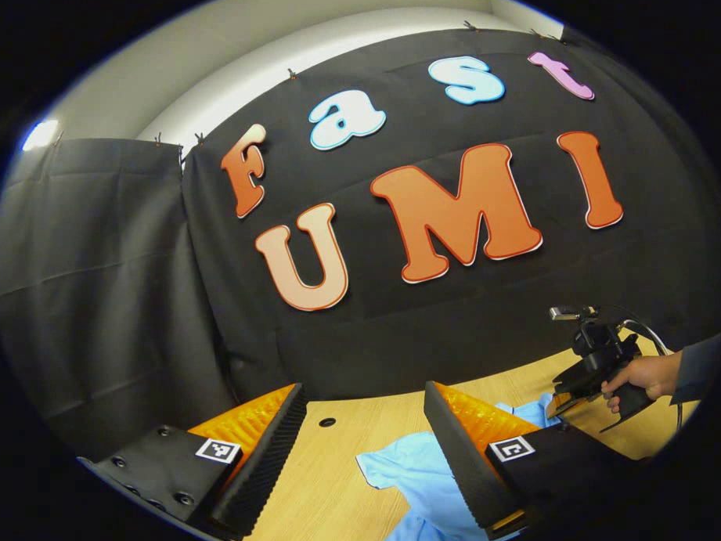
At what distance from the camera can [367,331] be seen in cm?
70.3

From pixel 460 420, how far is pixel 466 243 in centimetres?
55.5

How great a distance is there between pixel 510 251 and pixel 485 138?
0.351 metres

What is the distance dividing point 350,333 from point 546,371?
59.9 centimetres

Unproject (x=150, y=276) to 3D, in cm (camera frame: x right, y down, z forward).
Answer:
(-92.8, 2.3, 81.9)

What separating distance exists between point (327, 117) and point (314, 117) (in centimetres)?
5.6

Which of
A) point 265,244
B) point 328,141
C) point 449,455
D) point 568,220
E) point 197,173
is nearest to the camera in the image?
point 449,455

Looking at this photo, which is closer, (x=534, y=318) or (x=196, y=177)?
(x=534, y=318)

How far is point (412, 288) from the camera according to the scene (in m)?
0.645

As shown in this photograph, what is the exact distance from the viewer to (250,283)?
2.795 feet

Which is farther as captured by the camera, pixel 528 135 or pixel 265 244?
pixel 265 244

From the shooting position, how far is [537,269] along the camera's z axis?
516 mm

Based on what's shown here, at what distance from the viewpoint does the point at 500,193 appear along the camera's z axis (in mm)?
526

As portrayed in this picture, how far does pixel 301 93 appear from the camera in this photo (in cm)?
70.3

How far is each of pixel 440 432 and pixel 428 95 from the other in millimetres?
839

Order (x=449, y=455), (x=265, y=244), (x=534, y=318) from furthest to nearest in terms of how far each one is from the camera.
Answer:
(x=265, y=244) > (x=534, y=318) > (x=449, y=455)

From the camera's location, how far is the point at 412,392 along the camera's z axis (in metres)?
0.690

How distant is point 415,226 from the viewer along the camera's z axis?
612mm

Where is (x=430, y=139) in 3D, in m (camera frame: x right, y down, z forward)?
(0.189, -0.404, 0.575)

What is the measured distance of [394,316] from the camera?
672 millimetres

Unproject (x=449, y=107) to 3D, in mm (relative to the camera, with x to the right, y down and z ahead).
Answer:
(252, -531, 538)

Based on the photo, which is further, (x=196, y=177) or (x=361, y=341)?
(x=196, y=177)

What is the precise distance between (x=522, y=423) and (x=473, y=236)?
22.14 inches
